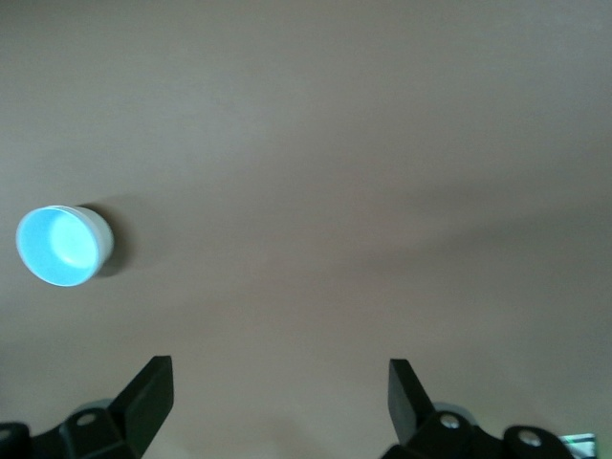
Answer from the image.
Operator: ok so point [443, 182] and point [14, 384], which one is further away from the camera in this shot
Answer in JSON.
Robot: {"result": "point [14, 384]"}
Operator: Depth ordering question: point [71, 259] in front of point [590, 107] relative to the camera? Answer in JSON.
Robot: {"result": false}
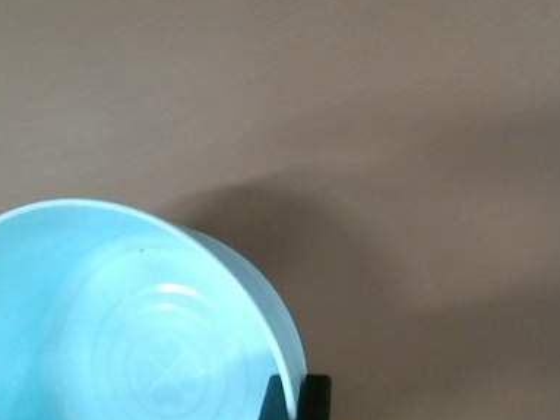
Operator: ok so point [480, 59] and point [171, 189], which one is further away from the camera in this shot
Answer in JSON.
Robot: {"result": "point [171, 189]"}
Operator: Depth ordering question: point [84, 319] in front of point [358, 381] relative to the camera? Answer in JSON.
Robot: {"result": true}
